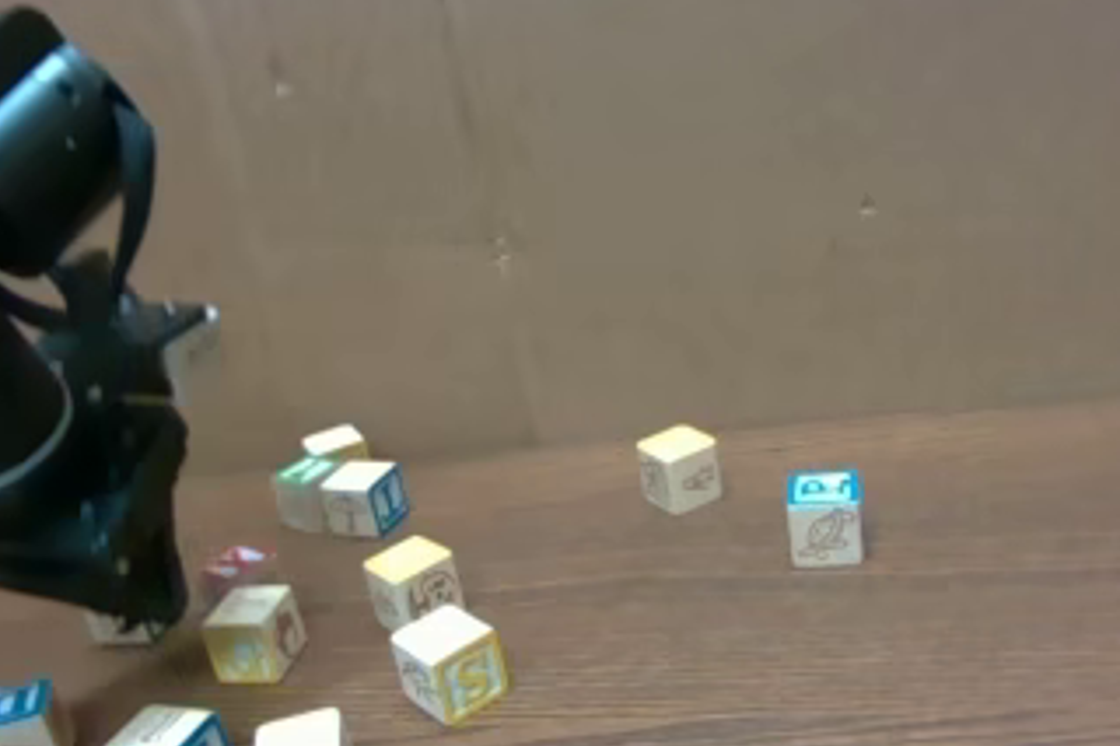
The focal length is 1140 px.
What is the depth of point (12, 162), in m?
0.34
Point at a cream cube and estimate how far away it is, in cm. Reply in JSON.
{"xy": [453, 663], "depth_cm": 42.5}
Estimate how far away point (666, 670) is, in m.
0.44
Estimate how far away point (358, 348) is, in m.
0.66
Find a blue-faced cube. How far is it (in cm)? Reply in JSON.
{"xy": [824, 492], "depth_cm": 48.0}
